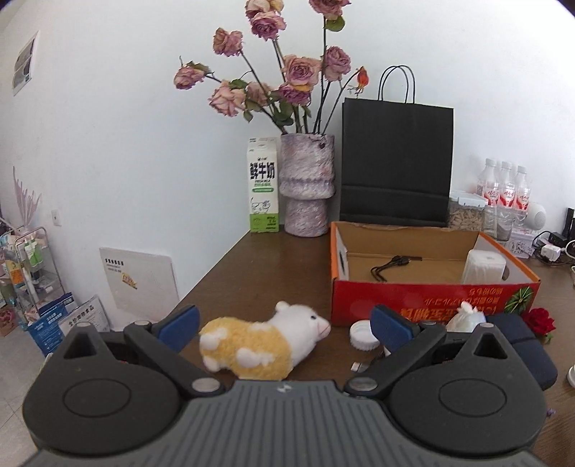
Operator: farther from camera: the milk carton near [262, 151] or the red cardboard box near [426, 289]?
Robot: the milk carton
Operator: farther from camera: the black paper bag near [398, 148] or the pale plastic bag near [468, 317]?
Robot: the black paper bag
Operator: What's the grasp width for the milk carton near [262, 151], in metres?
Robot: 0.069 metres
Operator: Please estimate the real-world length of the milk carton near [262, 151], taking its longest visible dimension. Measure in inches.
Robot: 9.2 inches
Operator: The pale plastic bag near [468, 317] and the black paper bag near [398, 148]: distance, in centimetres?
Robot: 41.1 centimetres
